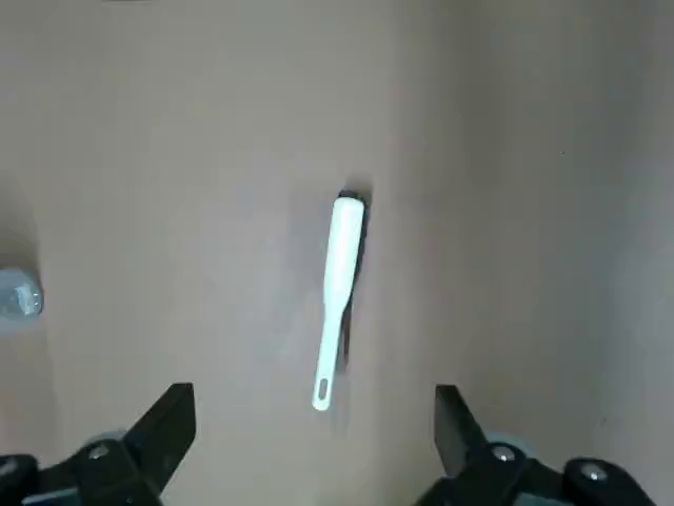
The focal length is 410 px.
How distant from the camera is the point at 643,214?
55.0cm

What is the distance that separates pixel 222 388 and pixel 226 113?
0.405 metres

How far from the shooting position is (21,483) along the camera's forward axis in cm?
9.0

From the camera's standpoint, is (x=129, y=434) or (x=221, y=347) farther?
(x=221, y=347)

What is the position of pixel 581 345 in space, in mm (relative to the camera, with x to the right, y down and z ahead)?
(349, 124, 583)

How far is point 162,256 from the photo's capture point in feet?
1.960

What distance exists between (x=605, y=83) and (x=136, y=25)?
2.061 ft

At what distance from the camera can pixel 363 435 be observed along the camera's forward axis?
623mm

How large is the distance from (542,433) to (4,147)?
0.894m

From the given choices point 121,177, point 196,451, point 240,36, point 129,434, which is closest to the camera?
point 129,434

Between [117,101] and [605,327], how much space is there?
0.758m

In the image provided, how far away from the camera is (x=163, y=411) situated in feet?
0.404

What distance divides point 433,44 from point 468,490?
0.568 meters

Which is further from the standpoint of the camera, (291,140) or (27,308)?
(27,308)

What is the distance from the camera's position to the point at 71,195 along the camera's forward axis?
59.1 centimetres

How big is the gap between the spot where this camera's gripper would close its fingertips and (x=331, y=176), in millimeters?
441

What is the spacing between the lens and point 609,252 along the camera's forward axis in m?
0.560

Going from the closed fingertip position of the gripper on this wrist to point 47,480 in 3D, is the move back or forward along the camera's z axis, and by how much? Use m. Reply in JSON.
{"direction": "back", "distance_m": 0.060}

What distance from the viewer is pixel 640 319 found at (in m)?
0.573

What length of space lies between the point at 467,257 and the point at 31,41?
673mm

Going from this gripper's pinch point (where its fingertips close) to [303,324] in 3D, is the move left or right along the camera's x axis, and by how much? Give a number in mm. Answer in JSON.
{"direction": "left", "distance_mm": 43}

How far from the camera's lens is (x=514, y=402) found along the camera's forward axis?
601mm

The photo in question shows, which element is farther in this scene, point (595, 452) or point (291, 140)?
point (595, 452)

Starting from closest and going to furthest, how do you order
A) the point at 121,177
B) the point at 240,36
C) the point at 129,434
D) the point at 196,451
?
the point at 129,434
the point at 240,36
the point at 121,177
the point at 196,451

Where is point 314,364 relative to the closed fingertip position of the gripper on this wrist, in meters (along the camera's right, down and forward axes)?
(-0.028, 0.107, 0.454)

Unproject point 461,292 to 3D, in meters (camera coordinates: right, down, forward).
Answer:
(0.175, 0.048, 0.580)

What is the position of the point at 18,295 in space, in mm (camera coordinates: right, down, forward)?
(-473, 54, 597)
